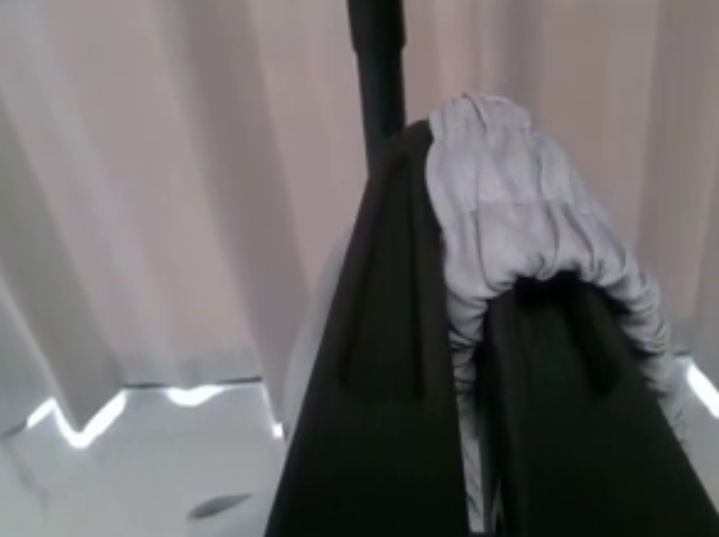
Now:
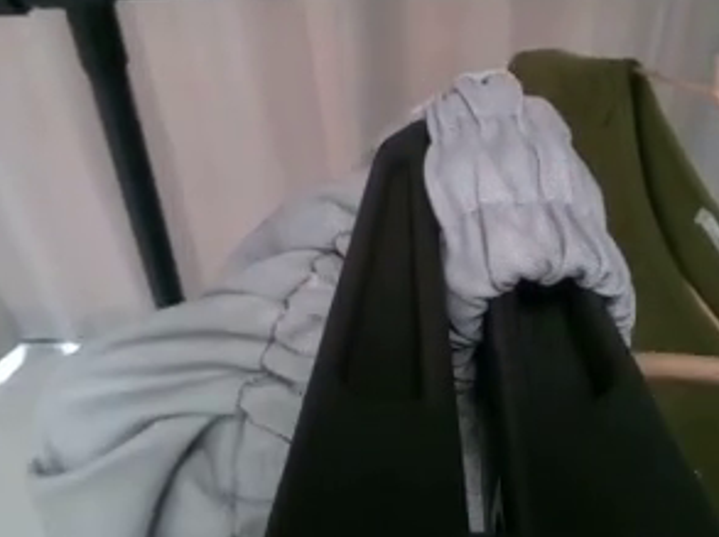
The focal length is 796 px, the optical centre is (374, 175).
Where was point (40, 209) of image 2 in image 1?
[152, 245]
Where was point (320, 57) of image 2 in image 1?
[450, 78]
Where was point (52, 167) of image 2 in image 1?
[168, 200]
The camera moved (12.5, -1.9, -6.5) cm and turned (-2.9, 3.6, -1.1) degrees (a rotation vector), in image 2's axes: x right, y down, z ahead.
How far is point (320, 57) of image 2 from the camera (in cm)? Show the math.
Match in image 1: (450, 78)
Lens distortion: small
Without the rotation = (450, 78) rotated by (2.9, -3.6, 1.1) degrees = (402, 38)
Disparity in x = 402 - 320 = 82 px
Pixels from centre = 402 - 374 = 28 px
Depth = (focal length * move right - pixels from centre * move ahead) / disparity = (796 * 12.5 - 28 * (-6.5)) / 82 = (9950 - (-182)) / 82 = 10132 / 82 = 123.6 cm
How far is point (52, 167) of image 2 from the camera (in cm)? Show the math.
Match in image 1: (168, 200)
Lens distortion: small
Without the rotation = (168, 200) rotated by (2.9, -3.6, 1.1) degrees = (114, 155)
Disparity in x = 114 - 52 = 62 px
Pixels from centre = 114 - 374 = -260 px
Depth = (focal length * move right - pixels from centre * move ahead) / disparity = (796 * 12.5 - (-260) * (-6.5)) / 62 = (9950 - 1690) / 62 = 8260 / 62 = 133.2 cm
